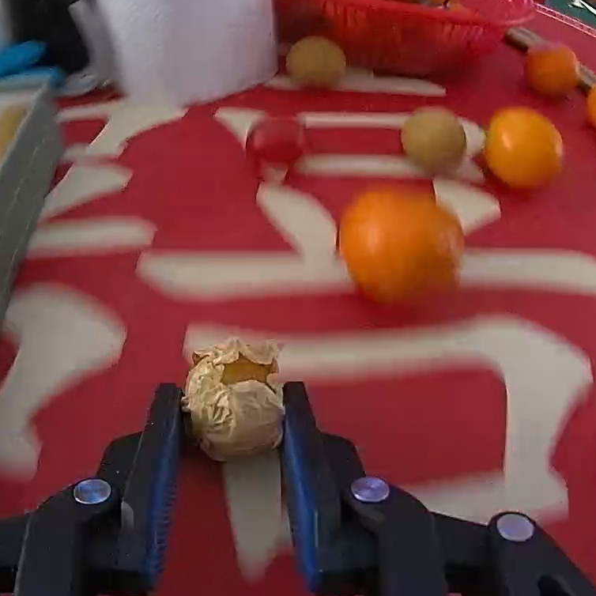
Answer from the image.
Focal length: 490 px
please estimate depth for the red cherry tomato at (277, 142)
Report lengths in mm. Leave out the unit. 175
Width across the red cherry tomato at (277, 142), please. Report lengths in mm. Leave out the unit. 24
